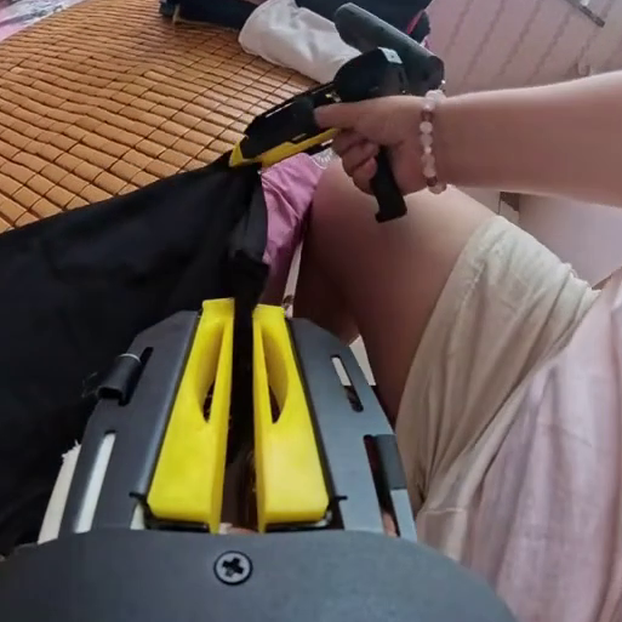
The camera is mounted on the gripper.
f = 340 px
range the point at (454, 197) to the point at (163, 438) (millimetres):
357
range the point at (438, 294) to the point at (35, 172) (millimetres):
510
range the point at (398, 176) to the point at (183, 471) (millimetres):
268
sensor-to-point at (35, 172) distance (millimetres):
334
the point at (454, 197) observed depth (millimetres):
336
